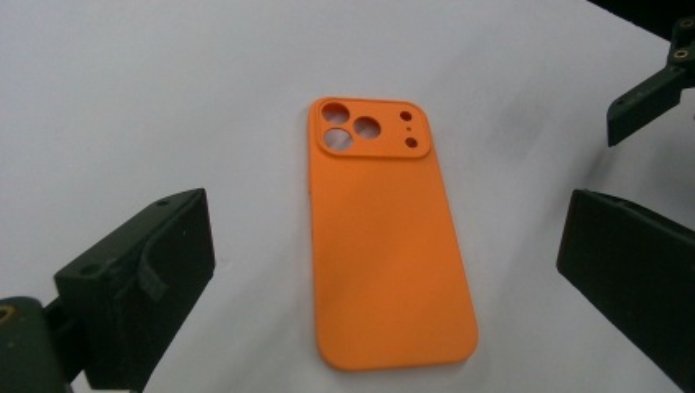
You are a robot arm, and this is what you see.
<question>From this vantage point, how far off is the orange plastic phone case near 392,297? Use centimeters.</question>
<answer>16.5 cm.</answer>
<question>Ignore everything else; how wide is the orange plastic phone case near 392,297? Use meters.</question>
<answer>0.073 m.</answer>
